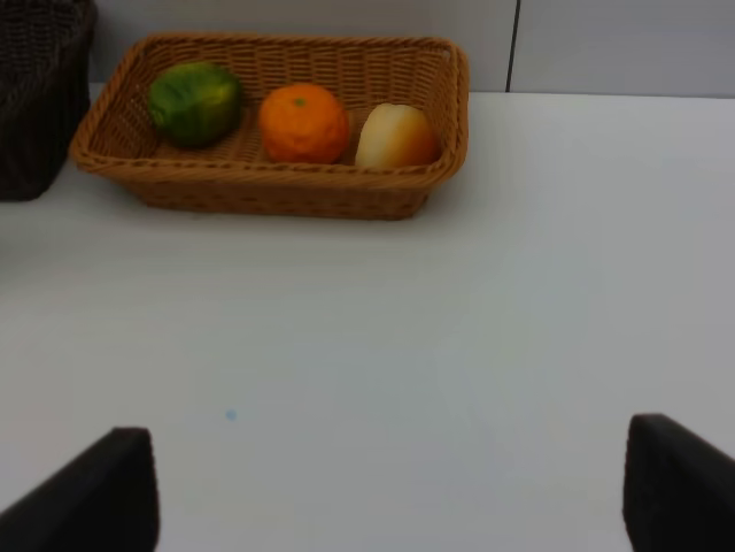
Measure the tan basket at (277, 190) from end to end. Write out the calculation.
Physical span ≈ 29.6 cm
Edges: (82, 121), (468, 130)
Span in pixels = sqrt((468 - 82)^2 + (130 - 121)^2) = 386 px
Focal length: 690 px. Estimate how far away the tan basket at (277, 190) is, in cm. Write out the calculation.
Depth = focal length * physical span / span in pixels = 690 * 29.6 / 386 = 52.9 cm
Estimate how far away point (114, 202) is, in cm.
58.4
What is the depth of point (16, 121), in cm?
51.8
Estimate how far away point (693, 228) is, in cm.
52.9
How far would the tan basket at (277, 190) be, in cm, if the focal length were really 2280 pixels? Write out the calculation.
Depth = focal length * physical span / span in pixels = 2280 * 29.6 / 386 = 174.8 cm
